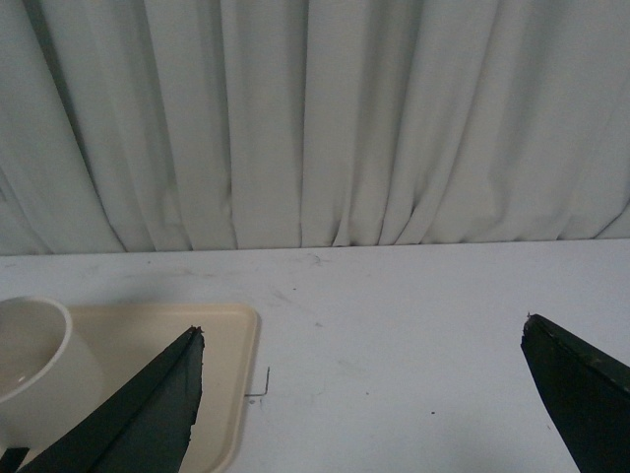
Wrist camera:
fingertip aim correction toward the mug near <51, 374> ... 8 inches left, 7 inches down.
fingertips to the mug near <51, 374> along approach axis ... 5 inches.
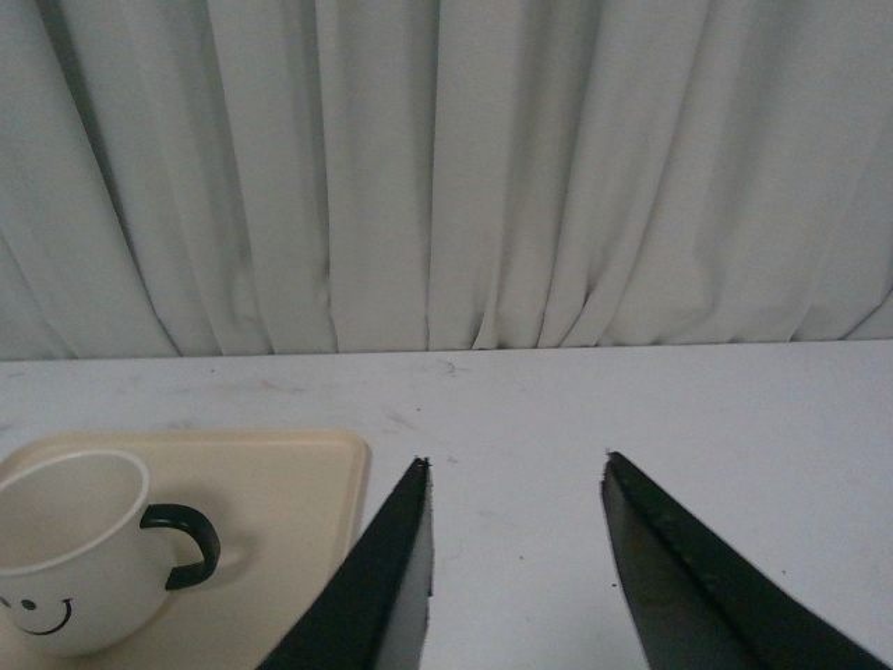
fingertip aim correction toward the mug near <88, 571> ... 8 inches left, 7 inches down.
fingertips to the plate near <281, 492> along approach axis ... 10 inches.
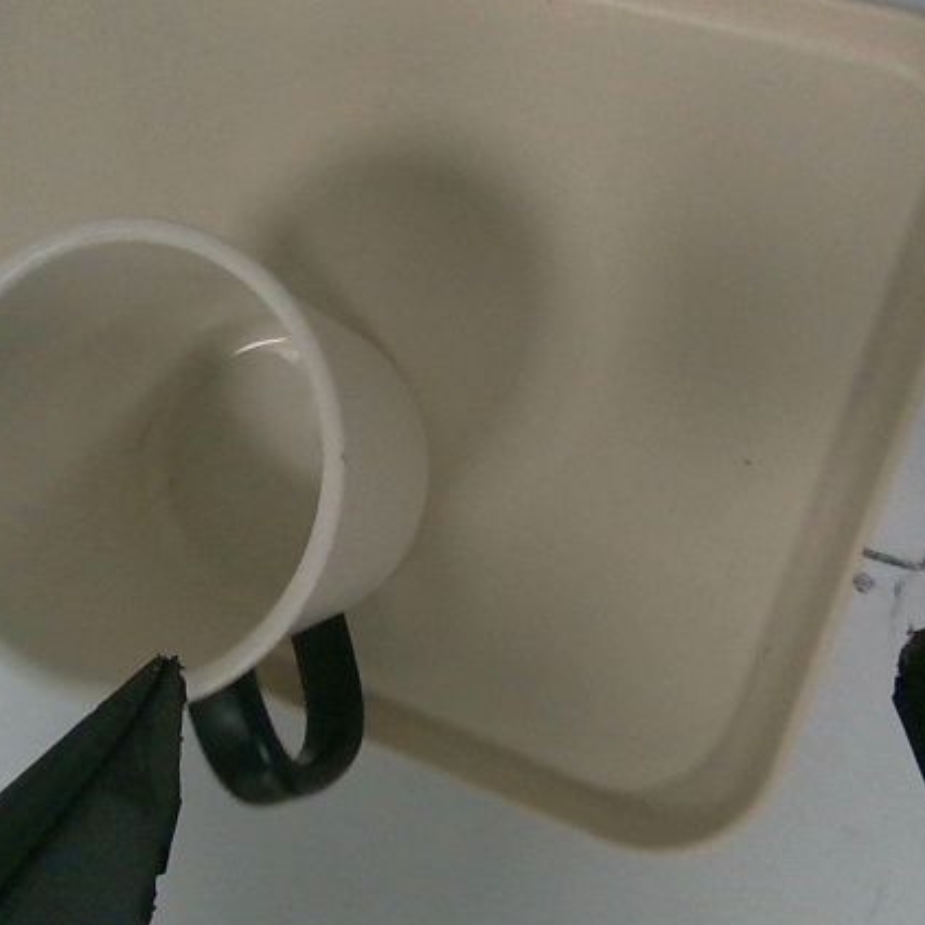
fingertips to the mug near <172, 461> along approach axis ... 6 inches.
